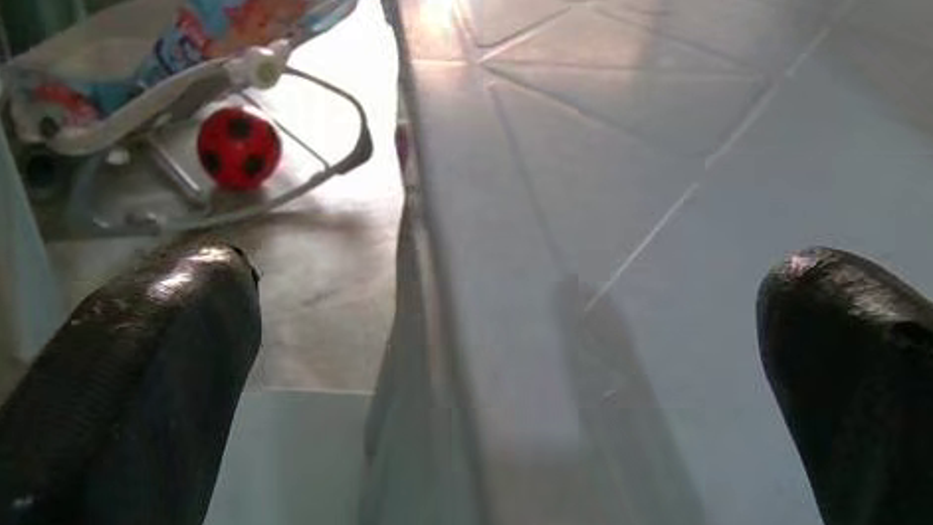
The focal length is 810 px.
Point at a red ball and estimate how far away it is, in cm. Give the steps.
Position in the image: (238, 149)
Edge pixels: (207, 117), (267, 178)
Size in pixels = sqrt((267 - 207)^2 + (178 - 117)^2) = 86 px
Actual size ≈ 14.2 cm
Depth = focal length * actual size / size in pixels = 810 * 14.2 / 86 = 133.7 cm
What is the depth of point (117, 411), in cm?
6.4
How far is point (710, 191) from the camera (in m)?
0.261
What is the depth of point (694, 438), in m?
0.172
